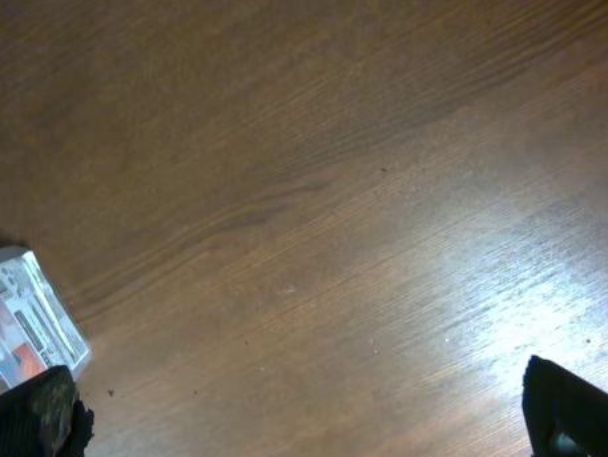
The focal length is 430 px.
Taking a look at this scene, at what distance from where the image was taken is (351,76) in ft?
1.04

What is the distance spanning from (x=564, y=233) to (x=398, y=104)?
0.17 meters

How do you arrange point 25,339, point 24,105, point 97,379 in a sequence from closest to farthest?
1. point 25,339
2. point 24,105
3. point 97,379

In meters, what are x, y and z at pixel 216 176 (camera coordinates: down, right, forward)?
(-0.039, -0.067, 0.326)

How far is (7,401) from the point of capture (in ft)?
0.23

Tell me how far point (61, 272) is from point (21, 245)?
37mm

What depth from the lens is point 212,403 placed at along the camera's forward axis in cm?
35.9

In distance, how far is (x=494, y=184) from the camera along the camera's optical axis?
13.31 inches

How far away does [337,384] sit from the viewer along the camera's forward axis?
362 millimetres

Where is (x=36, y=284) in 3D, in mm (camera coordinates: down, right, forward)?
(42, -200, 310)

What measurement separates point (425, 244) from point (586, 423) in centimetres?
27.3

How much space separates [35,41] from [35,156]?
0.08m

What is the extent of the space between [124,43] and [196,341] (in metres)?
0.23

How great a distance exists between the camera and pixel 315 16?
309 mm

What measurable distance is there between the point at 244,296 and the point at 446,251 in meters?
0.16

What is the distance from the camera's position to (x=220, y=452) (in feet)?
1.21

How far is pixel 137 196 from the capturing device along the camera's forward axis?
1.067ft

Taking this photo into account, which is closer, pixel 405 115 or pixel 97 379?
pixel 405 115

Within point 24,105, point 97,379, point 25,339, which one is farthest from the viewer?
point 97,379

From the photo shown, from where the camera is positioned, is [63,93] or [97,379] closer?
[63,93]

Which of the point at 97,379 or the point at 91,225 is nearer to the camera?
the point at 91,225

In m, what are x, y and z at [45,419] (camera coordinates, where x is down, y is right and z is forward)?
(0.037, -0.050, 0.080)

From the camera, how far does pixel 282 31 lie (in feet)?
1.02
